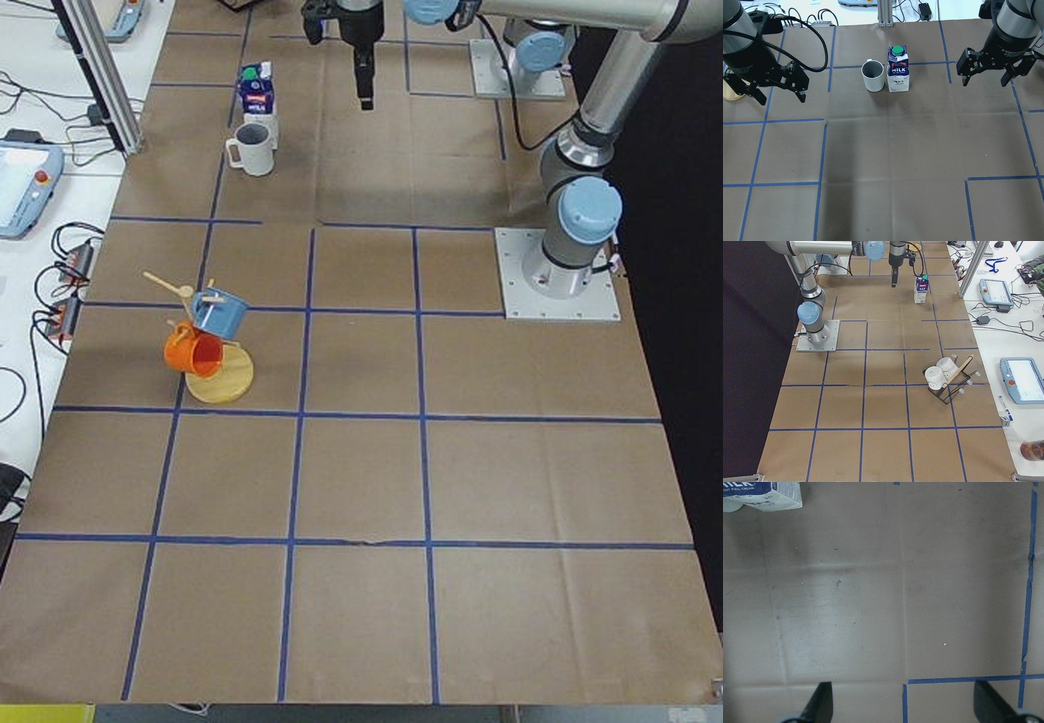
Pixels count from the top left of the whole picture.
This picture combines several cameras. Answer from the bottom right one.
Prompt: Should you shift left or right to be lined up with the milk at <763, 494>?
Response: left

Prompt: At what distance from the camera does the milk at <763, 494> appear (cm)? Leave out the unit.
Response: 31.3

